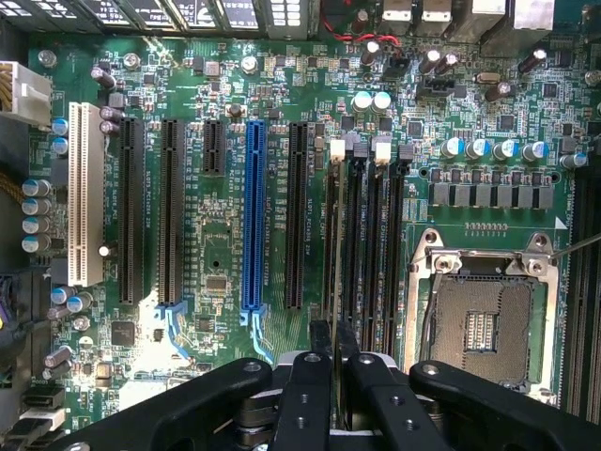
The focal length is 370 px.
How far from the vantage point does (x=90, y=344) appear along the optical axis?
186mm

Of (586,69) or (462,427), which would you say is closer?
(462,427)

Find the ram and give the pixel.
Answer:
(337, 319)

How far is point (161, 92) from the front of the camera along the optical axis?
0.181 meters

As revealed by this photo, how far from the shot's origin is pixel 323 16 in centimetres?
17.5

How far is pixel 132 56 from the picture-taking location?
179 millimetres

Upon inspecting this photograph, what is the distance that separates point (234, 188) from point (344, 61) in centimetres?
8.2

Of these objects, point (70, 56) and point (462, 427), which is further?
point (70, 56)

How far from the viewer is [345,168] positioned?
18.1 cm

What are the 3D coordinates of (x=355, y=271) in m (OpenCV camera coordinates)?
(0.028, 0.020, 0.183)

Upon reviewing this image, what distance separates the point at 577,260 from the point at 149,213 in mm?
213

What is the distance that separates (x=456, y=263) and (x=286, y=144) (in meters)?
0.102

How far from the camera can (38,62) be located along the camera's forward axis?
179 mm

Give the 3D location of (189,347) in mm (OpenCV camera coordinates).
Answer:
(-56, 59, 187)

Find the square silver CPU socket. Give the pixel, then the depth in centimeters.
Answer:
(479,315), 18.5 centimeters

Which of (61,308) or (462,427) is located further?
(61,308)

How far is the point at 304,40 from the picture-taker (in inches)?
7.11

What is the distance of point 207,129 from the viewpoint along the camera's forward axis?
0.175 m
